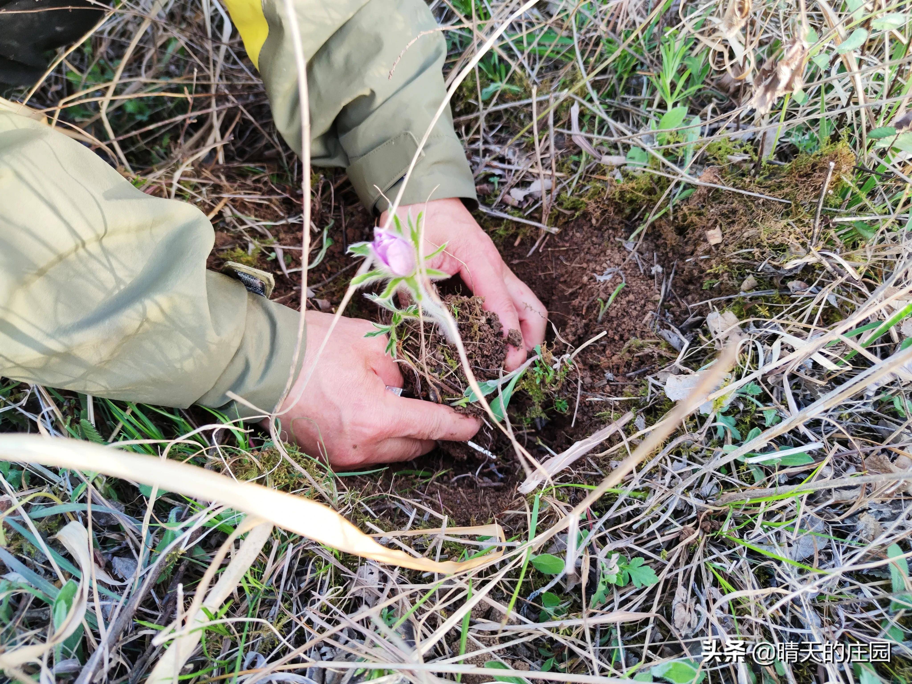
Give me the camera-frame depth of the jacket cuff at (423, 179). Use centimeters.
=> 58.9 cm or so.
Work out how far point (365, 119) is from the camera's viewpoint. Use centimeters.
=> Point (365, 119) sits about 58.8 cm away.
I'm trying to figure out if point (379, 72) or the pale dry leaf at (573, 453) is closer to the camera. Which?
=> That would be the pale dry leaf at (573, 453).
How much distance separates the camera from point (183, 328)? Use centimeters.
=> Somewhere near 47.5 cm.
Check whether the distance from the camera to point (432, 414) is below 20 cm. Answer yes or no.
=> No
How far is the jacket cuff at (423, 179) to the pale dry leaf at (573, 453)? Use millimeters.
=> Around 271 mm, point to point.
